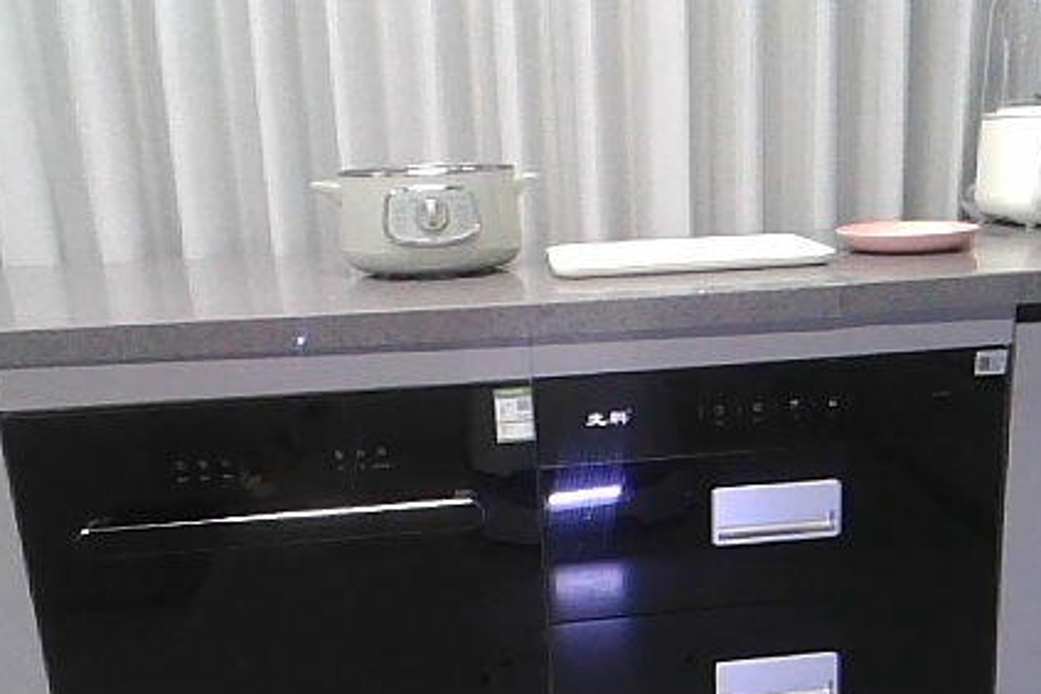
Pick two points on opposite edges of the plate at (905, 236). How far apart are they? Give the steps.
True size ≈ 17.9 cm
Edges: (837, 236), (973, 236)
Apparent size = 973 - 837 = 136 px
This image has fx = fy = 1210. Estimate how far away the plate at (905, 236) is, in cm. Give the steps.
Distance from the camera = focal length × true size / apparent size = 1210 × 17.9 / 136 = 159.3 cm
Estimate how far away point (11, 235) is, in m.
1.855
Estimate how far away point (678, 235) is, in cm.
199.2
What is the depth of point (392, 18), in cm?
186.7
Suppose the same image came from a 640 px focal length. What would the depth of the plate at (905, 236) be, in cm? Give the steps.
Distance from the camera = focal length × true size / apparent size = 640 × 17.9 / 136 = 84.2 cm
